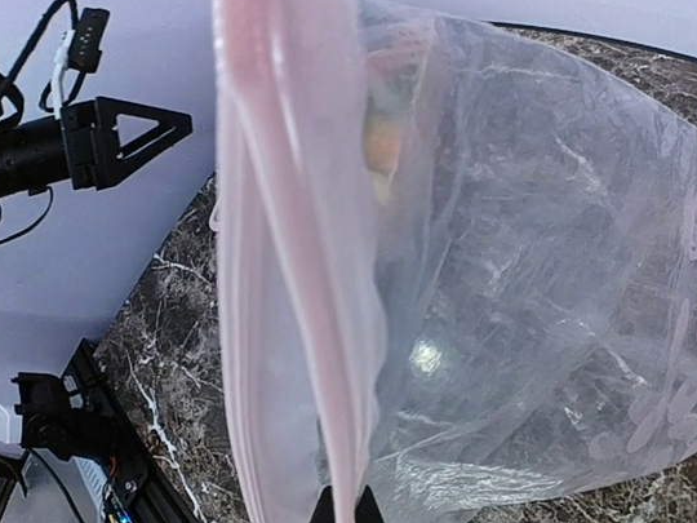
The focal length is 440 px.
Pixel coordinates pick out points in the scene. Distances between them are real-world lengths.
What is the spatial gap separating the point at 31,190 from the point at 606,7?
2.067 ft

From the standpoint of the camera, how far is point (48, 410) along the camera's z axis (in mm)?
389

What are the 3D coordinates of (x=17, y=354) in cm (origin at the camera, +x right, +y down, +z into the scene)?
(-51.8, 14.0, 54.7)

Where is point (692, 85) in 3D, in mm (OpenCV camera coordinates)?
(366, -191, 349)

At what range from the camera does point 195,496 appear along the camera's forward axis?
40.1 centimetres

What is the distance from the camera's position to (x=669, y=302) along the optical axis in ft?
0.935

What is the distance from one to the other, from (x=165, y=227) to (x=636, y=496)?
0.704 m

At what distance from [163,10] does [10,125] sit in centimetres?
38.8

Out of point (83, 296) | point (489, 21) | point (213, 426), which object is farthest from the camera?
point (83, 296)

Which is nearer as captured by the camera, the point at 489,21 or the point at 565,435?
the point at 565,435

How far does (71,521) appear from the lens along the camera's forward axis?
0.466 m

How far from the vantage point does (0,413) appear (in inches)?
13.77

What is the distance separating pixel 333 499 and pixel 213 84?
2.286 feet

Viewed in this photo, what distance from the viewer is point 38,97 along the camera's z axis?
469 mm

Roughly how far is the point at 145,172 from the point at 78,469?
45.8cm

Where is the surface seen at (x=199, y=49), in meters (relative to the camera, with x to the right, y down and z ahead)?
(-0.232, -0.334, 0.615)

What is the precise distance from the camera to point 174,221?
68.6cm

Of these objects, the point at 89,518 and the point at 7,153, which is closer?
the point at 7,153

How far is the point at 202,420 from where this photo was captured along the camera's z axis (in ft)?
1.459

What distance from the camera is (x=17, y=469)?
1.847ft

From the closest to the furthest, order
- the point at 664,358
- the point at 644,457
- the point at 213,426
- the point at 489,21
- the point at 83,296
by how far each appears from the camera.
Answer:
the point at 644,457 → the point at 664,358 → the point at 213,426 → the point at 489,21 → the point at 83,296

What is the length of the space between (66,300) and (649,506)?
753 mm
